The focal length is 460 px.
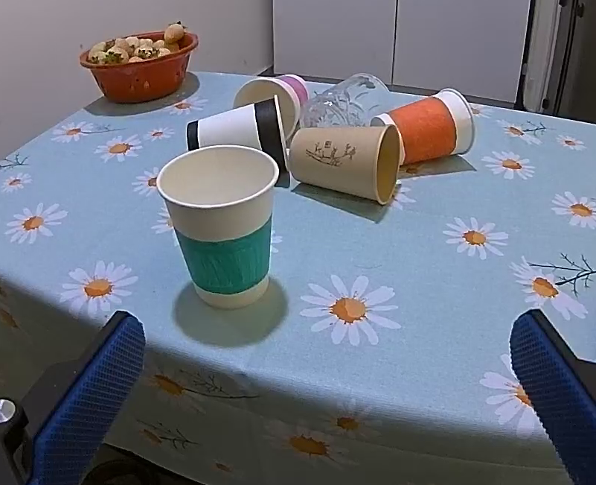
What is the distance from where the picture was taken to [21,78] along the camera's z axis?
29.22 inches

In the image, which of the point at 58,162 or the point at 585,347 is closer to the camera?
the point at 585,347

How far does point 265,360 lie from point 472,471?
0.149 m

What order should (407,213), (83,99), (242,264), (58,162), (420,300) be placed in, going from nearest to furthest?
1. (242,264)
2. (420,300)
3. (407,213)
4. (58,162)
5. (83,99)

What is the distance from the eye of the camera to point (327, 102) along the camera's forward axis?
0.447 meters

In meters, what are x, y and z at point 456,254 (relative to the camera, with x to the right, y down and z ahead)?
(0.124, 0.011, 0.345)

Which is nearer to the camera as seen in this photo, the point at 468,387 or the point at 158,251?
the point at 468,387

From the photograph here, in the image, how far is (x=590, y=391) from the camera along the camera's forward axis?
0.238 feet

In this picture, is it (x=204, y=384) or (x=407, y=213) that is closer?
(x=204, y=384)

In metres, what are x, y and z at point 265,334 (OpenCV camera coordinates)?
(-0.021, 0.059, 0.290)

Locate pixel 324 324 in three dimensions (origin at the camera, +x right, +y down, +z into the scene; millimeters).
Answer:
(17, 54, 297)

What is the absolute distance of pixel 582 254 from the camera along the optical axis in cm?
33.4

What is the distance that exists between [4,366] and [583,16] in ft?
4.646

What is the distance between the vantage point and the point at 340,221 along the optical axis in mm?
385

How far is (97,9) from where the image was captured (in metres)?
0.883

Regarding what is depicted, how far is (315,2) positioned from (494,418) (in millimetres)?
1719

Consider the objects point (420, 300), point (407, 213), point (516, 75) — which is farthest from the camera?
point (516, 75)

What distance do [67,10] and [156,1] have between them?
33.7 cm

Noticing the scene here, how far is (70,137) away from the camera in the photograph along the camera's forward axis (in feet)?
1.757

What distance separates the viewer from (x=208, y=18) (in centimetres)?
134.2

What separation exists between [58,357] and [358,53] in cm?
163.2

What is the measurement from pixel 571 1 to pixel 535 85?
41.9 cm

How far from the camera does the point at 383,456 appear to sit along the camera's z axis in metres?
0.267
